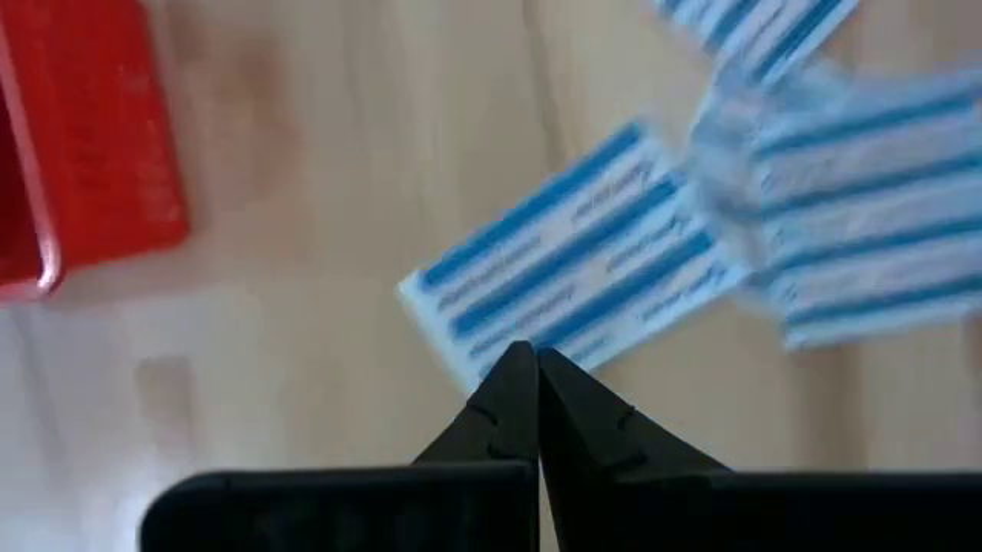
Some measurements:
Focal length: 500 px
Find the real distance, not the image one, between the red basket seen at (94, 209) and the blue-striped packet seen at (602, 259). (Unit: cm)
They're about 14.0 cm apart.
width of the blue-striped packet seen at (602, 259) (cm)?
I'd put it at 5.3 cm.
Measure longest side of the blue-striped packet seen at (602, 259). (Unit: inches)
Approximately 3.5 in.
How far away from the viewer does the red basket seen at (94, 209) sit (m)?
Close to 0.132 m.
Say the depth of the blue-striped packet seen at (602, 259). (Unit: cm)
It's about 14.7 cm away.
